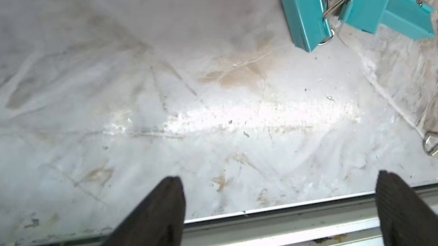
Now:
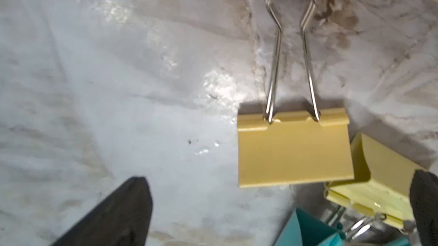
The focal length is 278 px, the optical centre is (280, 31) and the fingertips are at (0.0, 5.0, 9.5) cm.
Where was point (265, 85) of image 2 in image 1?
out of view
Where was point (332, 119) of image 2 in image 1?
out of view
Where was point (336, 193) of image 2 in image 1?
out of view
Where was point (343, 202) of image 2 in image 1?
out of view
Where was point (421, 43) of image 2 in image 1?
out of view
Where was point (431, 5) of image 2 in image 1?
out of view
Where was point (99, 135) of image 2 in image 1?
[120, 18]
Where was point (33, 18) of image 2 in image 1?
out of view
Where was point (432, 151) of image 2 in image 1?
out of view
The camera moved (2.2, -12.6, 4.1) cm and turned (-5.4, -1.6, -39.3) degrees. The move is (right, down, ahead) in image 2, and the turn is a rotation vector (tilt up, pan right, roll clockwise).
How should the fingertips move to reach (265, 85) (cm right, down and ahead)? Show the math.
In image 1: out of view, so can't triangulate
Depth by eye ≈ 12.5 cm
Right of the camera = (x − centre x) × depth / focal length = (265 − 280) × 12.5 / 278 = -0.7 cm
Down from the camera = (y − centre y) × depth / focal length = (85 − 31) × 12.5 / 278 = 2.4 cm
Offset = (right, down, depth) − fingertips = (-0.7, 2.4, 12.5) − (0.0, 5.0, 9.5) = (-0.7, -2.6, 3.0) cm
Between the fingers? no
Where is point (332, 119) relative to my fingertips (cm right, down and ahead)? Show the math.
In image 1: out of view, so can't triangulate
Depth by eye ≈ 12.5 cm
Right of the camera ≈ 2.3 cm
Down from the camera ≈ 3.7 cm
Offset = (right, down, depth) − fingertips = (2.3, 3.7, 12.5) − (0.0, 5.0, 9.5) = (2.3, -1.3, 3.0) cm
Between the fingers? no
